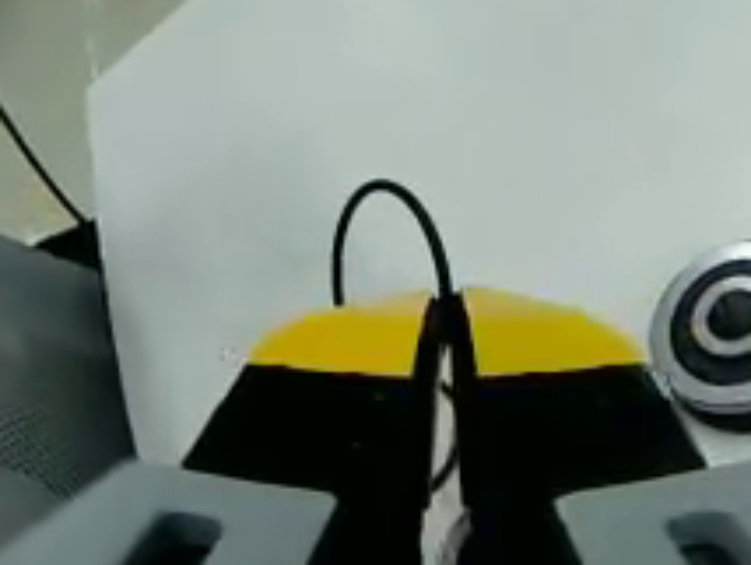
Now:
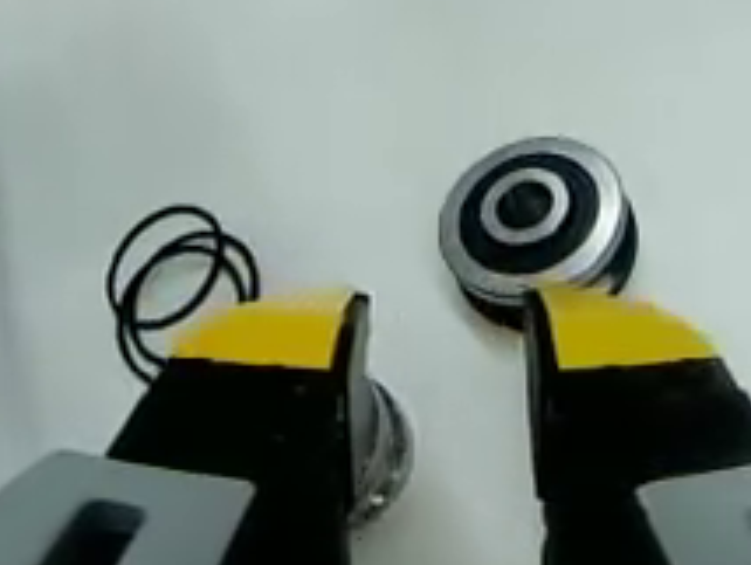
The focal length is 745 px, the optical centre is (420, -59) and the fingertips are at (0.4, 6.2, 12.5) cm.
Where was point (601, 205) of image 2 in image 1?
out of view
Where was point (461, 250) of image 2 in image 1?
[675, 364]
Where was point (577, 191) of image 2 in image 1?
out of view
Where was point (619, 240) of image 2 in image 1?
out of view
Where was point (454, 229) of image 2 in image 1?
[666, 343]
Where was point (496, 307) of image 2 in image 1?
[715, 415]
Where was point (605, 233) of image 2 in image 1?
out of view
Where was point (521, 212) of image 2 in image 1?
[731, 322]
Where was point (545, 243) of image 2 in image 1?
out of view
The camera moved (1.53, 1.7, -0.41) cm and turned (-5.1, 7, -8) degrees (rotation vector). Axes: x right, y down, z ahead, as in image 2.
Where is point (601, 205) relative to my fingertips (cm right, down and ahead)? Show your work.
Same point in image 1: out of view, so can't triangulate
Depth ≈ 14.3 cm
Right of the camera ≈ 3.7 cm
Down from the camera ≈ 5.4 cm
From the fingertips = (right, down, depth) - fingertips = (3.7, 5.4, 14.3) - (0.4, 6.2, 12.5) = (3.3, -0.8, 1.8) cm
If I closed now, would that point be between the fingertips? no
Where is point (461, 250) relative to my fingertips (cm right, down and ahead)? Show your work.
Same point in image 1: (675, 364)
Lens distortion: too large to triangulate
Depth ≈ 14.7 cm
Right of the camera ≈ 0.9 cm
Down from the camera ≈ 6.5 cm
From the fingertips = (right, down, depth) - fingertips = (0.9, 6.5, 14.7) - (0.4, 6.2, 12.5) = (0.5, 0.3, 2.2) cm
If I closed now, would that point be between the fingertips? no
